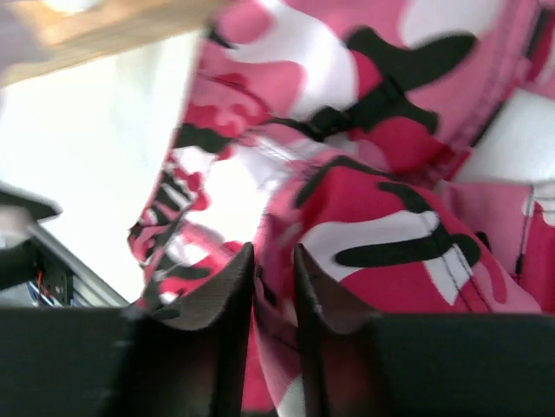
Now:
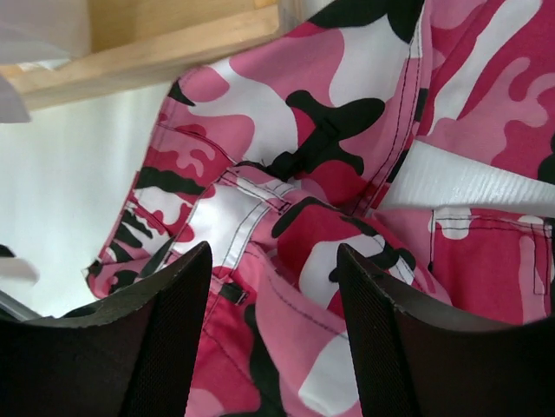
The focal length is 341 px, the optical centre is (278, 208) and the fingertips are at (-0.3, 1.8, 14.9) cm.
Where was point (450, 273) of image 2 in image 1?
[549, 271]
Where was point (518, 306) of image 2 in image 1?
out of view
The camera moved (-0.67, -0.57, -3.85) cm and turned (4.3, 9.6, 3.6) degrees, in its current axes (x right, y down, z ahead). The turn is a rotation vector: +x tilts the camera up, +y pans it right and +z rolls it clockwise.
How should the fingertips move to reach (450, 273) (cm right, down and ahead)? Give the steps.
Match in image 1: (549, 271)
Lens distortion: small
With the camera's turn undone = (549, 271) rotated by (-4.3, -9.6, -3.6) degrees = (473, 276)
Disparity in x = 473 - 450 = 23 px
Pixels from centre = 473 - 278 = 195 px
Depth = (focal length * move right - pixels from centre * move ahead) / disparity = (341 * (-0.67) - 195 * (-3.85)) / 23 = (-228.47 - (-750.75)) / 23 = 522.28 / 23 = 22.7 cm
Right of the camera ≈ 11.6 cm
Down from the camera ≈ 4.4 cm
From the fingertips = (right, down, depth) - fingertips = (11.6, 4.4, 22.7) - (-0.3, 1.8, 14.9) = (11.9, 2.6, 7.8) cm
If I closed now, would that point be between the fingertips? no
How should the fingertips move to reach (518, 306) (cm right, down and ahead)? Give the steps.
Match in image 1: out of view, so can't triangulate
Estimated depth ≈ 20.0 cm
Right of the camera ≈ 14.3 cm
Down from the camera ≈ 5.8 cm
From the fingertips = (right, down, depth) - fingertips = (14.3, 5.8, 20.0) - (-0.3, 1.8, 14.9) = (14.6, 4.0, 5.1) cm
If I closed now, would that point be between the fingertips? no
